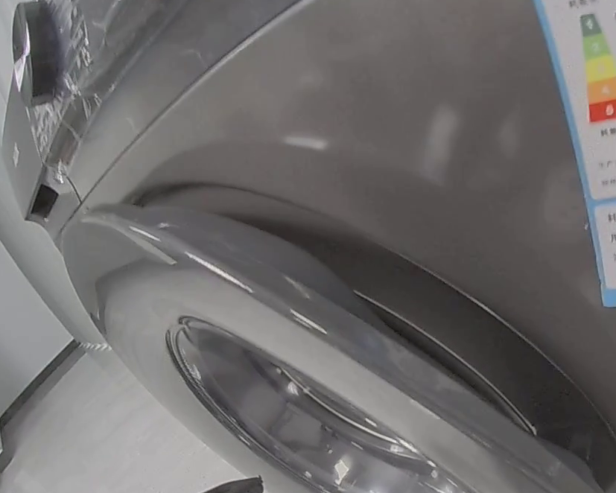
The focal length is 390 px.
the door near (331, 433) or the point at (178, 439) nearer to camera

door near (331, 433)

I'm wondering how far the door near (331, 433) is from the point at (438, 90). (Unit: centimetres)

43.5

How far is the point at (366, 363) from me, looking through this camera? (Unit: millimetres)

98

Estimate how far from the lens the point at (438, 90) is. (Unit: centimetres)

9.4

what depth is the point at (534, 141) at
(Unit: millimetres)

85

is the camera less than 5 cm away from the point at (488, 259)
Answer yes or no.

no

